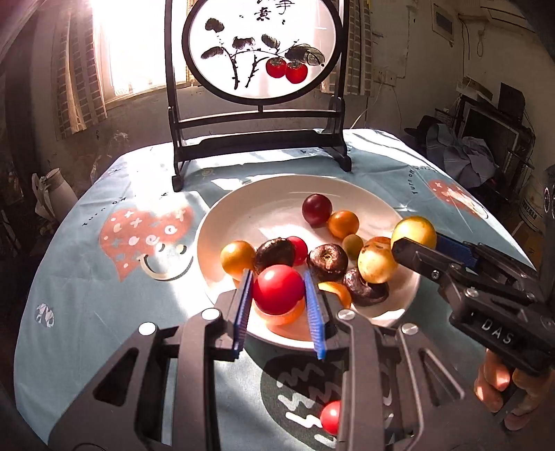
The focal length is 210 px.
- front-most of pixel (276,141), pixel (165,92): pixel (276,141)
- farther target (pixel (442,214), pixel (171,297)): pixel (442,214)
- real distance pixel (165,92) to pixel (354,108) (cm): 95
